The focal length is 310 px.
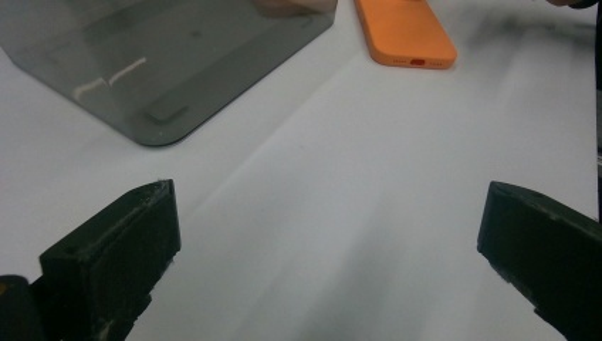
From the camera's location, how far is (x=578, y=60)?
297 millimetres

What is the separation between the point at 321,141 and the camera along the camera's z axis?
0.204 m

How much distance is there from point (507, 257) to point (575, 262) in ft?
0.050

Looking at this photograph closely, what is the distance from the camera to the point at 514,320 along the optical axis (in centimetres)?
14.5

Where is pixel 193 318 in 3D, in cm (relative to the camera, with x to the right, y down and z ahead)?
(-4.7, 6.5, 13.4)

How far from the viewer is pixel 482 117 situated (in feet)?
0.767

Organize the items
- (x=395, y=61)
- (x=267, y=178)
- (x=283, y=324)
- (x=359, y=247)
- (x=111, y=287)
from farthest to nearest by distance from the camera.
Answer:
(x=395, y=61)
(x=267, y=178)
(x=359, y=247)
(x=283, y=324)
(x=111, y=287)

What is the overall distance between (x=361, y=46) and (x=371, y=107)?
84mm

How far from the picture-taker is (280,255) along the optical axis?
6.09 inches

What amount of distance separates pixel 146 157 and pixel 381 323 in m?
0.157

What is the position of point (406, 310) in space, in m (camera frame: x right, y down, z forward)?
(0.049, 0.065, 0.144)

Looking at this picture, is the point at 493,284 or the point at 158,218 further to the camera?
the point at 493,284

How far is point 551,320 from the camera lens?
2.57 inches

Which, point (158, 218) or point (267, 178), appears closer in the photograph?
point (158, 218)

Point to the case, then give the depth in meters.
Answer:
(405, 33), 0.279 meters

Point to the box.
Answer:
(163, 64)

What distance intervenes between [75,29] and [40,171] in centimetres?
8.8

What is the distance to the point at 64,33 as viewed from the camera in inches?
5.57

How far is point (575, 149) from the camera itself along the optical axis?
22.0 cm
